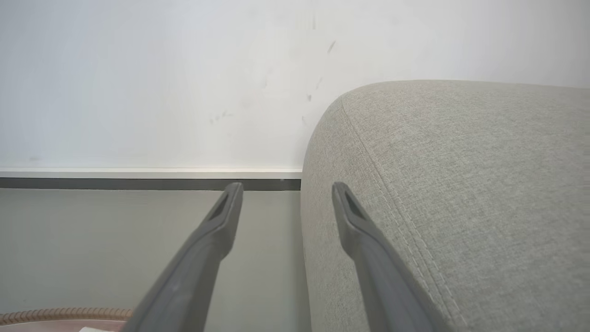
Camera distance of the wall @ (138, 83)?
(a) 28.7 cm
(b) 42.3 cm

b

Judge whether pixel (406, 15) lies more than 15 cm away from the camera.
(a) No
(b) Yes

b

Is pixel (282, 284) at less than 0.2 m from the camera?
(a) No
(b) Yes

a

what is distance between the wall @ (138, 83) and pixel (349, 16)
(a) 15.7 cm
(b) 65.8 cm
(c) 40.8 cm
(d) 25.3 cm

c

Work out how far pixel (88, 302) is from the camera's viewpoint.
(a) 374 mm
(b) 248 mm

a

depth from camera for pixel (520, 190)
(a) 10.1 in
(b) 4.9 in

b

